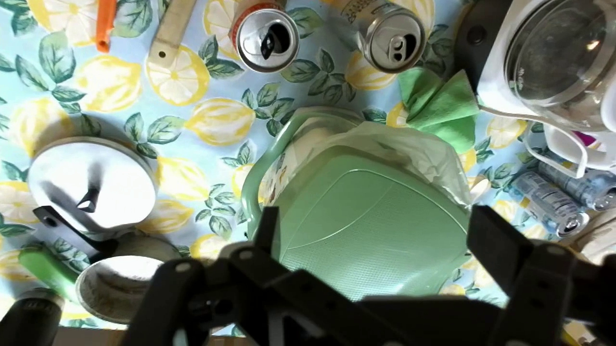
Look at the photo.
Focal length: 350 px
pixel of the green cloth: (440,107)
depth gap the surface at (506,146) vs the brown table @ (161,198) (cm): not visible
